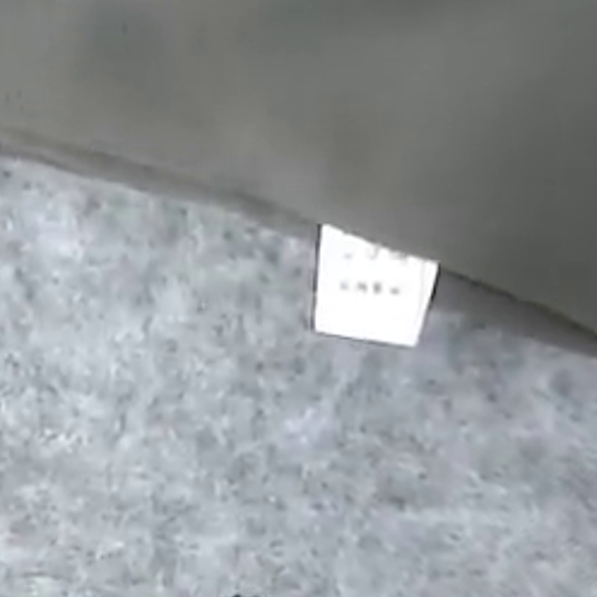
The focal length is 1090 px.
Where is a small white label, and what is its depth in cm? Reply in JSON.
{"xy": [374, 282], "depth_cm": 14.9}
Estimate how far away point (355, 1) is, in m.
0.138
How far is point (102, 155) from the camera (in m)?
0.149
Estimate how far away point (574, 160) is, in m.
0.144
